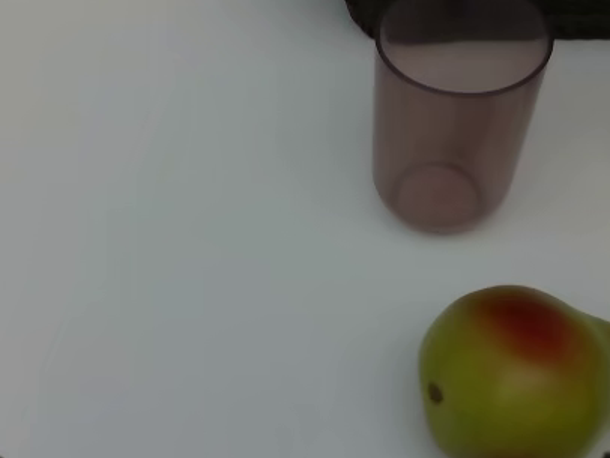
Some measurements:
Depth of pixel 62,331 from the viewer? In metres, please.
It's 0.399 m away.
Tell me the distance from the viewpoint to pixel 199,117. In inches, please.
Looks like 18.7 in.
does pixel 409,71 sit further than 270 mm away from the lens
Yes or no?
yes
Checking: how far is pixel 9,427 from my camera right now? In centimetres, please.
It's 37.3 cm away.
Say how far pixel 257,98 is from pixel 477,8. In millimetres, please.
The distance is about 139 mm.
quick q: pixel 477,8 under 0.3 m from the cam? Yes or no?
no
